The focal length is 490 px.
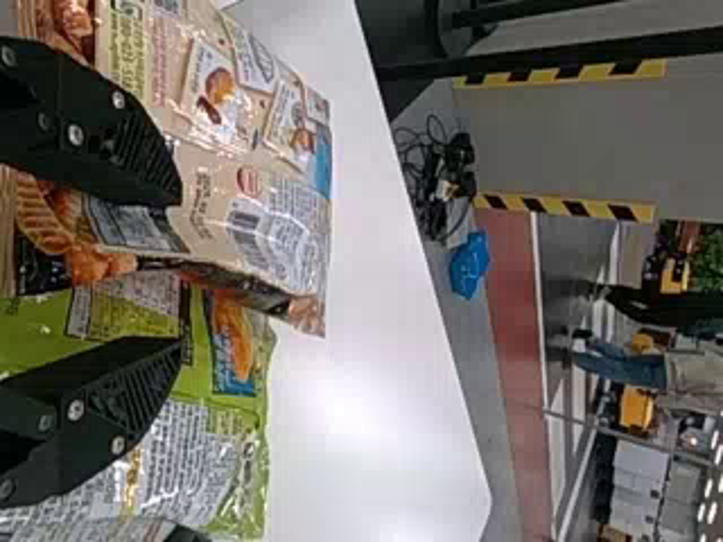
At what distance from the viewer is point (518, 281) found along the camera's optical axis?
3.716 meters

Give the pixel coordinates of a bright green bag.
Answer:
(224,450)

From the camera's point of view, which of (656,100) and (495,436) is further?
(495,436)

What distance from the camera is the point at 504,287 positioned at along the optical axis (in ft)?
11.361

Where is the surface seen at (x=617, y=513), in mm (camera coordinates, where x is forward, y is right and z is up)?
(8986, 4615, -4386)

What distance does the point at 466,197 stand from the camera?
2.294 m

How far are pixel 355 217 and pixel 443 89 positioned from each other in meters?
1.834

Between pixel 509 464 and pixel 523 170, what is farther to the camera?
pixel 509 464

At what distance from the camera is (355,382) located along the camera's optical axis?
0.512 meters

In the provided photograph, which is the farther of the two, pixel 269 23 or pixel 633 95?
pixel 633 95

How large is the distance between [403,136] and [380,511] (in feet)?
5.113

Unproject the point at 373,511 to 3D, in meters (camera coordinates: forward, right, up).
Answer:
(0.593, 0.014, -0.291)

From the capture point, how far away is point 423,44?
1933 mm

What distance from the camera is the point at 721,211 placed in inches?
74.89

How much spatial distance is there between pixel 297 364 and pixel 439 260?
1926mm

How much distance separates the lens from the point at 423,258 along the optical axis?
24.76 inches

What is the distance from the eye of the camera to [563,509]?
6.520 metres

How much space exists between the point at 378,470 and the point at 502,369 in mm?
3319
